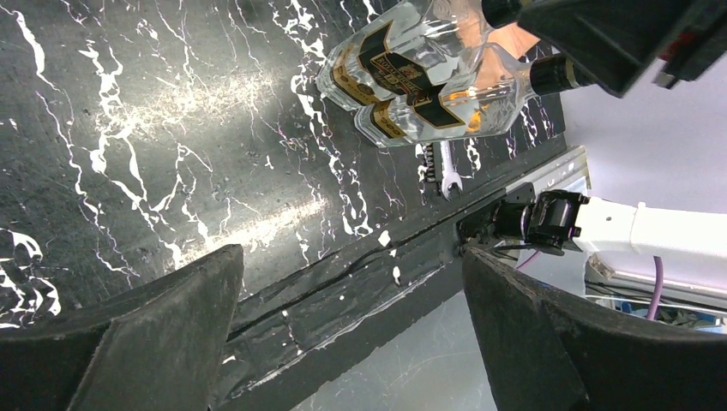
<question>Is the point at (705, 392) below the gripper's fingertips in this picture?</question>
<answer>yes</answer>
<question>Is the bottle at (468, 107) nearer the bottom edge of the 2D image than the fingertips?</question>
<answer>no</answer>
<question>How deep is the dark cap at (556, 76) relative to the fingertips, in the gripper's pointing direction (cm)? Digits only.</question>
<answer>17</answer>
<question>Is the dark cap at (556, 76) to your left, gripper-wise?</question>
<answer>no</answer>
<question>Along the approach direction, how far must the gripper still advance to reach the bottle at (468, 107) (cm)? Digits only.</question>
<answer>20</answer>
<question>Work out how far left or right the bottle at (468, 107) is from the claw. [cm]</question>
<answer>right 10</answer>
